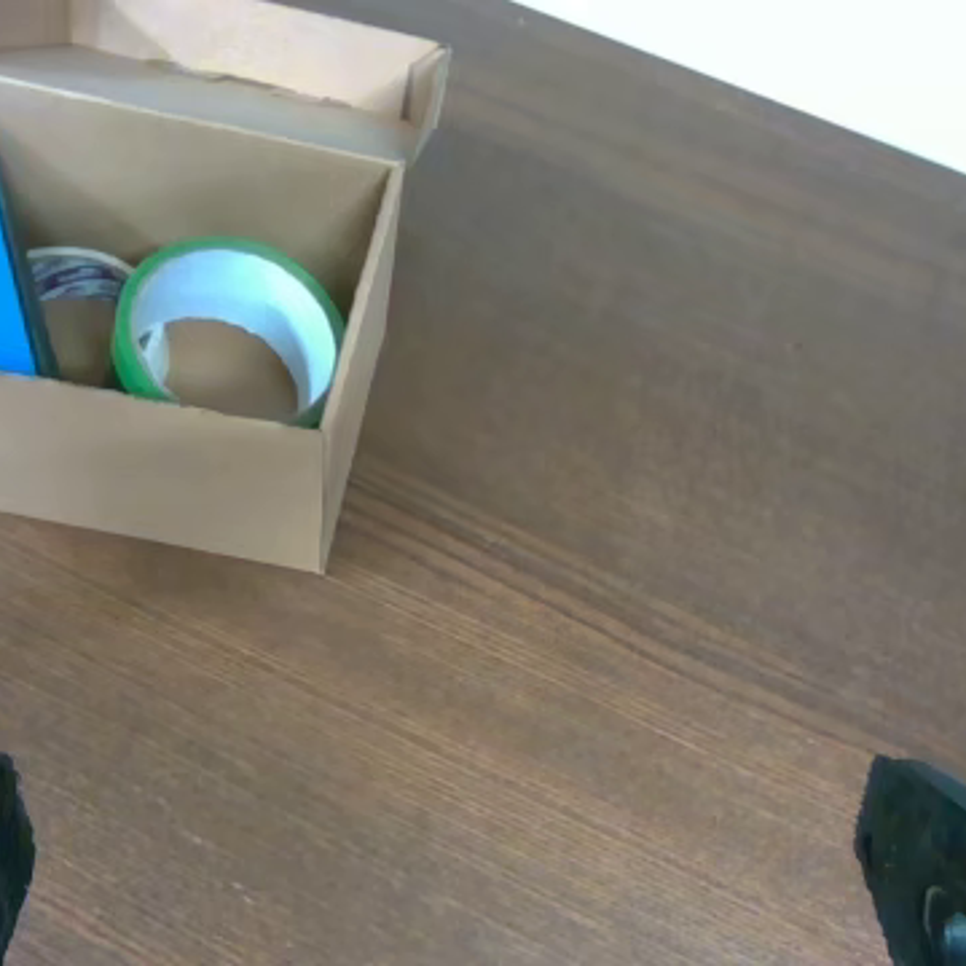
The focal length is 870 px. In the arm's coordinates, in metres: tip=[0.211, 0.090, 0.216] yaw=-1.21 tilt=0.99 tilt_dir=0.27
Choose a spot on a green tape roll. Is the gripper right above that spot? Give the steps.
Green tape roll: at (224, 280)
Spot straight below the gripper: (349, 946)
Offset right in the image ≈ -0.072 m
Offset up in the image ≈ 0.238 m
Image right, in the arm's axes = (cos(yaw), sin(yaw)) = (cos(-1.21), sin(-1.21)) = (0.353, -0.936)
Image up, in the arm's axes = (-sin(yaw), cos(yaw)) = (0.936, 0.353)
Move = offset right × image right + offset up × image up = -0.072 × (0.353, -0.936) + 0.238 × (0.936, 0.353) = (0.197, 0.151) m
Target = tip + move = (0.211, 0.090) + (0.197, 0.151) = (0.408, 0.241) m
Distance to move = √(0.197² + 0.151²) = 0.248 m
Lined up (within 0.02 m)? 0.248 ≥ 0.02, so no
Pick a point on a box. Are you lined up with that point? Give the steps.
Box: at (186, 119)
Spot straight below the gripper: (349, 946)
Offset right in the image ≈ -0.088 m
Offset up in the image ≈ 0.277 m
Image right, in the arm's axes = (cos(yaw), sin(yaw)) = (cos(-1.21), sin(-1.21)) = (0.353, -0.936)
Image up, in the arm's axes = (-sin(yaw), cos(yaw)) = (0.936, 0.353)
Move = offset right × image right + offset up × image up = -0.088 × (0.353, -0.936) + 0.277 × (0.936, 0.353) = (0.228, 0.180) m
Target = tip + move = (0.211, 0.090) + (0.228, 0.180) = (0.439, 0.270) m
Distance to move = √(0.228² + 0.180²) = 0.290 m
Lined up (within 0.02 m)? 0.290 ≥ 0.02, so no
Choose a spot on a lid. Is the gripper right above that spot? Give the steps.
Lid: at (347, 76)
Spot straight below the gripper: (349, 946)
Offset right in the image ≈ -0.032 m
Offset up in the image ≈ 0.394 m
Image right, in the arm's axes = (cos(yaw), sin(yaw)) = (cos(-1.21), sin(-1.21)) = (0.353, -0.936)
Image up, in the arm's axes = (-sin(yaw), cos(yaw)) = (0.936, 0.353)
Move = offset right × image right + offset up × image up = -0.032 × (0.353, -0.936) + 0.394 × (0.936, 0.353) = (0.357, 0.169) m
Target = tip + move = (0.211, 0.090) + (0.357, 0.169) = (0.568, 0.259) m
Distance to move = √(0.357² + 0.169²) = 0.395 m
Lined up (within 0.02 m)? 0.395 ≥ 0.02, so no
